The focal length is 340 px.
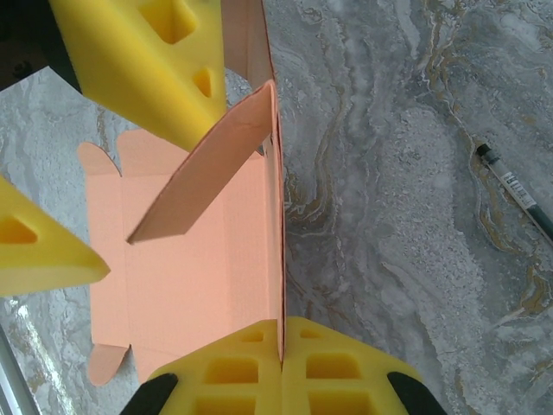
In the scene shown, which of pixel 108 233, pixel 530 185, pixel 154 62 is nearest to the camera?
pixel 154 62

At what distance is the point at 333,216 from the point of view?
0.864 feet

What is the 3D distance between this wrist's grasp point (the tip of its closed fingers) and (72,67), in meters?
0.10

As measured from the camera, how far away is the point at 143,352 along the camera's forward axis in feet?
0.88

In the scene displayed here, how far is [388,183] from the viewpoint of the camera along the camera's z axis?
0.26 m

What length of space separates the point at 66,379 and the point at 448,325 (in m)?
0.31

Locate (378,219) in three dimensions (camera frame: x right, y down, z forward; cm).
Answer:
(7.5, 0.8, 25.3)

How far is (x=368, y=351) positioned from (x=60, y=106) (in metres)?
0.43

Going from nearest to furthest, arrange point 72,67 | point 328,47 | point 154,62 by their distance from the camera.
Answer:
point 154,62 < point 72,67 < point 328,47

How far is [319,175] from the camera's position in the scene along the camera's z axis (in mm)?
275

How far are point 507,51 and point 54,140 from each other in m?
0.44

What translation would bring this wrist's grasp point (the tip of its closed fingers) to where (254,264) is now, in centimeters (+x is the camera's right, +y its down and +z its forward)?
(-1.6, 0.1, 12.1)

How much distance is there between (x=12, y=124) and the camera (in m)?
0.40

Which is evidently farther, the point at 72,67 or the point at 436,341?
the point at 436,341

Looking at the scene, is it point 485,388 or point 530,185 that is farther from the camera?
point 530,185

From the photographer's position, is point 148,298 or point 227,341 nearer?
point 227,341

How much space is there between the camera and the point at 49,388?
0.965ft

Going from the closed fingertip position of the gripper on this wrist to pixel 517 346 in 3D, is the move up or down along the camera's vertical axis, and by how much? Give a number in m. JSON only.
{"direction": "down", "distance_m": 0.052}

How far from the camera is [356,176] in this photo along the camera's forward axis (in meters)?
0.27

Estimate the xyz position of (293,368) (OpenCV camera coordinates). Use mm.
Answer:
(3, 31, 66)

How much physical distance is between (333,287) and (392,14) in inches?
9.47

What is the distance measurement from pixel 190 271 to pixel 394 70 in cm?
23.0

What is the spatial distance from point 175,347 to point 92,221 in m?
0.13

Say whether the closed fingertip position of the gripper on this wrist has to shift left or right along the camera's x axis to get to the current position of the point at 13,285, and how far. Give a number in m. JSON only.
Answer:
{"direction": "left", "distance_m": 0.048}

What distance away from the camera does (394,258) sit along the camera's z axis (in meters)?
0.24

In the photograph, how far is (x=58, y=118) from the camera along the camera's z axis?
0.38 meters

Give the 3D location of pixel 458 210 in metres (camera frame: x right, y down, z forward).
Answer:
(0.129, 0.002, 0.240)
